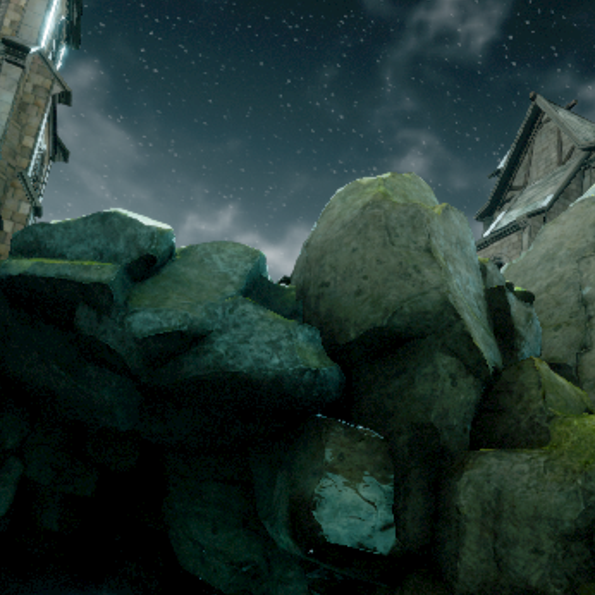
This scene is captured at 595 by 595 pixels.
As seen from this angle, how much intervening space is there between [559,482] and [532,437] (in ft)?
4.50

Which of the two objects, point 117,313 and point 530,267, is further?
point 530,267

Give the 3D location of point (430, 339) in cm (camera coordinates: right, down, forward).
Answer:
(275, 99, 1194)

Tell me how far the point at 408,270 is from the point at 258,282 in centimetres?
405

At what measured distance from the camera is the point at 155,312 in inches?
502

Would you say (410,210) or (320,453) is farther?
(410,210)

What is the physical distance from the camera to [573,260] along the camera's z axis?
17.9m

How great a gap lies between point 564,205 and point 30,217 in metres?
25.9

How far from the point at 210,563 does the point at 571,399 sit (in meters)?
10.5

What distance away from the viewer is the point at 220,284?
531 inches

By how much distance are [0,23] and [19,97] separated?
3011 mm

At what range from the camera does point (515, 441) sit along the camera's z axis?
11.9m

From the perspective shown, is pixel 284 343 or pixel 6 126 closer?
pixel 284 343

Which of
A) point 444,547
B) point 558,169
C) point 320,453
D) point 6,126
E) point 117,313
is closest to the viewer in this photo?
point 444,547

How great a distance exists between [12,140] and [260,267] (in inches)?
455

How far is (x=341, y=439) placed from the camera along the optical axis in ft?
39.3

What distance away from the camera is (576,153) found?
110 feet

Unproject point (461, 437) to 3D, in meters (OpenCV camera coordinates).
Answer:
(3.44, 3.05, 11.75)

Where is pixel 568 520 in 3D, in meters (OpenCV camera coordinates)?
(4.92, 4.13, 10.09)

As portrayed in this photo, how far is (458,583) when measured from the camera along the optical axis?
33.3ft

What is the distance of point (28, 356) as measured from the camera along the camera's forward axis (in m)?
13.4

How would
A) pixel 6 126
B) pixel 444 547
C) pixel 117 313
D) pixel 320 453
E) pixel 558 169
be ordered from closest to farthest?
pixel 444 547, pixel 320 453, pixel 117 313, pixel 6 126, pixel 558 169

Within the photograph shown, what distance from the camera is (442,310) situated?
466 inches
